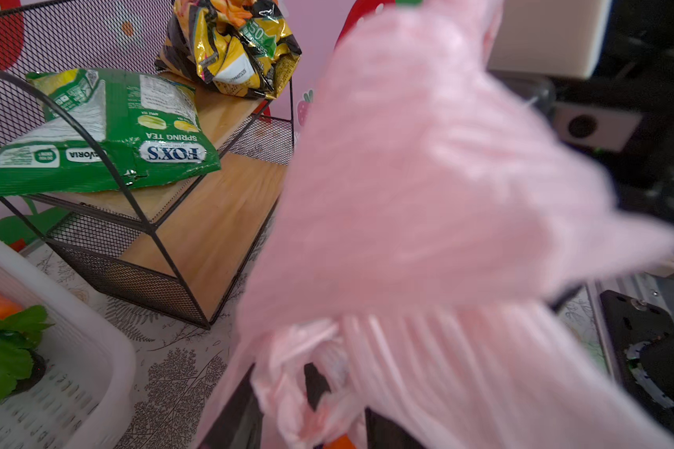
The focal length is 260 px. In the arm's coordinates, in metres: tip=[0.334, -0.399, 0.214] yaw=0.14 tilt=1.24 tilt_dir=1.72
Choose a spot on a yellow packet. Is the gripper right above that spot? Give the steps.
Yellow packet: pixel (235, 46)
Going straight down, the gripper lands: below the image
Error right in the image ≈ -0.072 m
Error up in the image ≈ 0.255 m
Image right, in the arm's axes = (cos(yaw), sin(yaw)) = (cos(0.14), sin(0.14)) = (0.990, 0.140)
Image up, in the arm's axes = (-sin(yaw), cos(yaw)) = (-0.140, 0.990)
Move = error right × image right + error up × image up = -0.072 × (0.990, 0.140) + 0.255 × (-0.140, 0.990) = (-0.107, 0.242) m
New position = tip + move = (0.334, -0.399) + (-0.107, 0.242) = (0.227, -0.157) m
Distance to move = √((-0.107)² + 0.242²) = 0.265 m
Lined up (within 0.02 m)? 0.265 ≥ 0.02, so no
